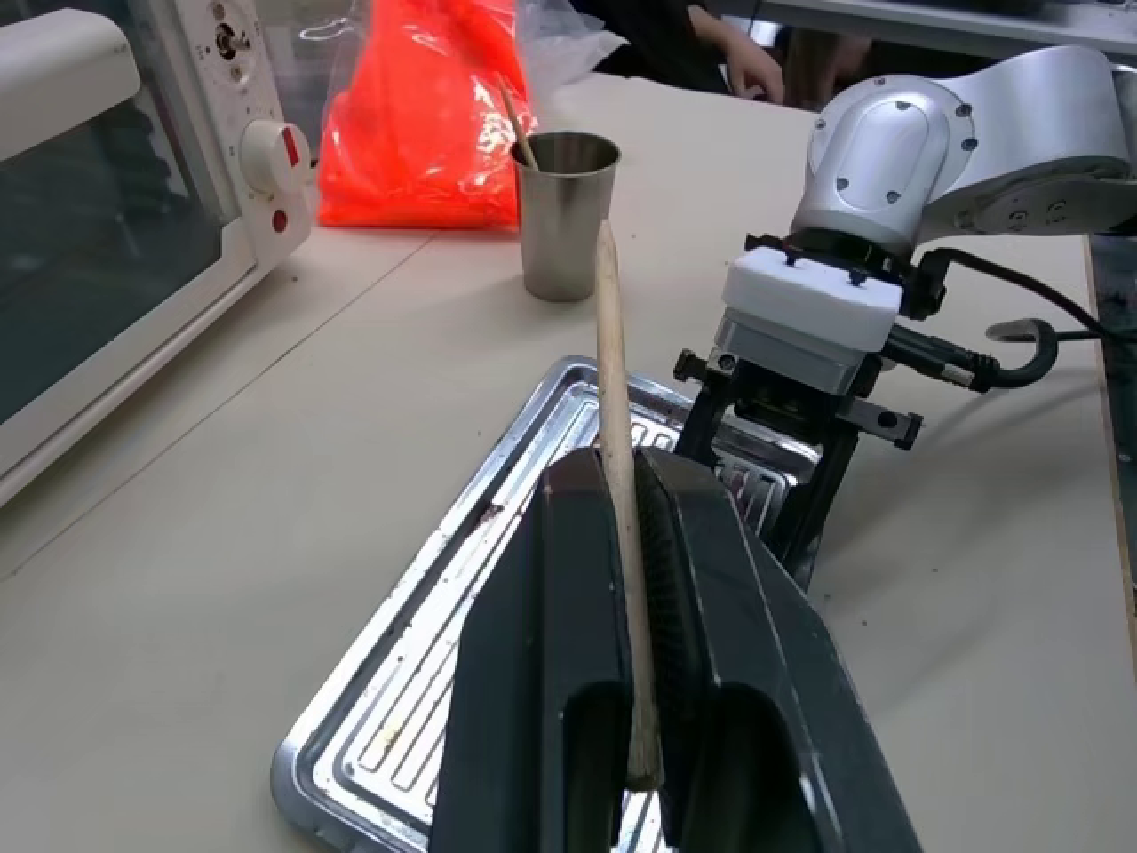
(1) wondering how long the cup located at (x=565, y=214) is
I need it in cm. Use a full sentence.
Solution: At full length, the cup located at (x=565, y=214) measures close to 10.6 centimetres.
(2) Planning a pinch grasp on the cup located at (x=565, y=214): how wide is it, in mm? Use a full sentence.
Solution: In reality, the cup located at (x=565, y=214) is 51 millimetres wide.
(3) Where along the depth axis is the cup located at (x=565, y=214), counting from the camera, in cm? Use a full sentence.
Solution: The distance between the lens and the cup located at (x=565, y=214) is 40.0 centimetres.
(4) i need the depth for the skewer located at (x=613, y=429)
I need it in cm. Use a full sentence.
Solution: In camera coordinates, the skewer located at (x=613, y=429) has a depth of 9.8 centimetres.
